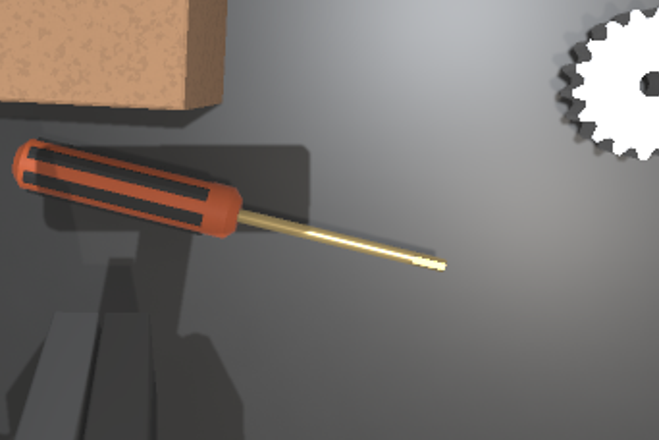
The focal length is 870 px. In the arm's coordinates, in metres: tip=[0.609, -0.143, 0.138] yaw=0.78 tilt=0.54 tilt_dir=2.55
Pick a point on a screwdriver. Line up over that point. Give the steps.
Screwdriver: at (166, 197)
Where the gripper would land: (208, 234)
Error right in the image ~ -0.012 m
Error up in the image ~ 0.012 m
Image right, in the arm's axes = (cos(yaw), sin(yaw)) = (cos(0.78), sin(0.78)) = (0.711, 0.703)
Image up, in the arm's axes = (-sin(yaw), cos(yaw)) = (-0.703, 0.711)
Move = error right * image right + error up * image up = -0.012 * (0.711, 0.703) + 0.012 * (-0.703, 0.711) = (-0.017, 0.000) m
New position = tip + move = (0.609, -0.143) + (-0.017, 0.000) = (0.592, -0.143) m
Length of the move = sqrt((-0.017)**2 + 0.000**2) = 0.017 m
Lined up already (within 0.02 m)? 0.017 < 0.02, so yes
